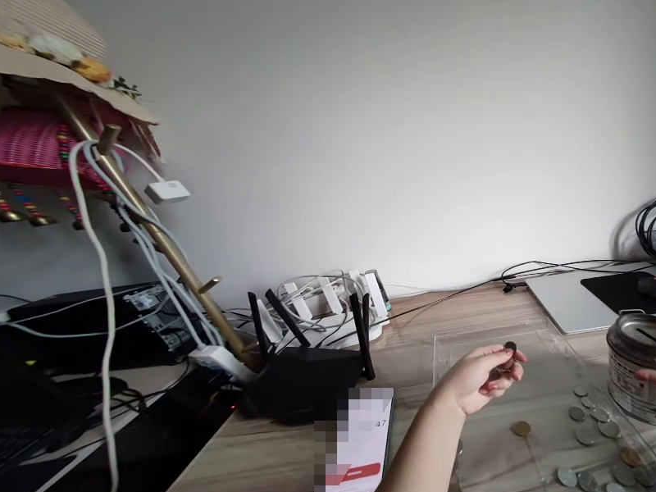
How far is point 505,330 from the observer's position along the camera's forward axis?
47.8cm

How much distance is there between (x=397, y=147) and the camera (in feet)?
2.210

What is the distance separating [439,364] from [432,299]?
0.931 ft

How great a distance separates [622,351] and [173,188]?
86.7cm

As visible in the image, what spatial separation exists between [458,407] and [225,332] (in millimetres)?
679

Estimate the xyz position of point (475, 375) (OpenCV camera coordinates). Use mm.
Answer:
(166, 211, 291)

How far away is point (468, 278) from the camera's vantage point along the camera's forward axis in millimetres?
691

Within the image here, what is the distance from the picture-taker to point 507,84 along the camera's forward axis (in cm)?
44.9

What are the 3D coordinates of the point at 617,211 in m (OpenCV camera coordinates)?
(0.771, -0.117, 0.467)

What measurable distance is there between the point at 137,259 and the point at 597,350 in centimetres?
116.8

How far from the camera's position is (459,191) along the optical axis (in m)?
0.653

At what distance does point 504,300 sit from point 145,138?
96.7 centimetres

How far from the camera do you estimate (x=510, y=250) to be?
0.631 m

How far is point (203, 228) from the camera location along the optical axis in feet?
3.672

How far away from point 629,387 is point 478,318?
1.068 feet

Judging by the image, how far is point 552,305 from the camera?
0.468 m

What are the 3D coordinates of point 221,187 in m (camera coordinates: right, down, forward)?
(-0.310, -0.259, 1.067)

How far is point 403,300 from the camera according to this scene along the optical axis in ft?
2.566
